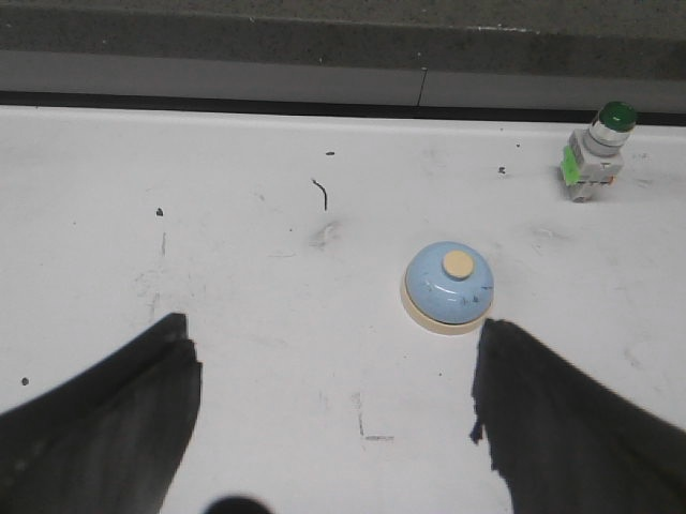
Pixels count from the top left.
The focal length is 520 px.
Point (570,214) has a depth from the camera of 42.3 centimetres.
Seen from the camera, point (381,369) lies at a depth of 34.0 centimetres.
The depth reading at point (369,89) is 45.5 centimetres.
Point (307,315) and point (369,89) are 21.0 centimetres apart.
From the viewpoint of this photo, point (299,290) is 37.0 centimetres away.
